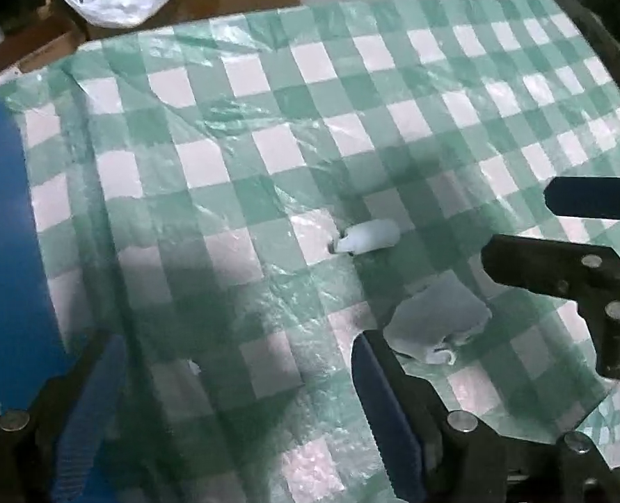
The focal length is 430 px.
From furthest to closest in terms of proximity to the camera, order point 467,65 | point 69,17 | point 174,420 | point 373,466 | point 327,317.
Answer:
point 69,17, point 467,65, point 327,317, point 373,466, point 174,420

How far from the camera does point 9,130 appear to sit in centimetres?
22.6

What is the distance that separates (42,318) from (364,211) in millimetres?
219

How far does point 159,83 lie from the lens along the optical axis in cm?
28.2

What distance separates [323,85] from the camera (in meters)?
0.322

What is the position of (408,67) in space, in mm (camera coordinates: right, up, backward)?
(93, 160, -348)

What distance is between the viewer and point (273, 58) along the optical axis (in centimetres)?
31.4

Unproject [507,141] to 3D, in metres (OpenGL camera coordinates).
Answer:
(0.185, 0.096, -0.354)

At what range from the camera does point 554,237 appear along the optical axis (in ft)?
1.082

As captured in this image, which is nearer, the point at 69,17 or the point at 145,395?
the point at 145,395

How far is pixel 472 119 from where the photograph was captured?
35.1 centimetres

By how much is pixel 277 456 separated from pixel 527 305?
0.210 meters

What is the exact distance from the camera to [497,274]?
0.147m

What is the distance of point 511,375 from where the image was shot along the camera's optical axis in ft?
0.883

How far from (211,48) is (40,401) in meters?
0.295

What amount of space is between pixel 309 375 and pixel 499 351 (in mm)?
138

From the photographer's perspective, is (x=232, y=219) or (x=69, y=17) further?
(x=69, y=17)

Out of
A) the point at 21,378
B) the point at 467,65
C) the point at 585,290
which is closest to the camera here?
the point at 585,290

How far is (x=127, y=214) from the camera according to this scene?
240 mm

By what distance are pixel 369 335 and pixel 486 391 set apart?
19.5 cm

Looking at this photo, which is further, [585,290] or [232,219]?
[232,219]

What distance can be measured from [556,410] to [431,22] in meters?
0.353

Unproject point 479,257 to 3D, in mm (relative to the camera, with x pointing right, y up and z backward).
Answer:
(130, -6, -308)
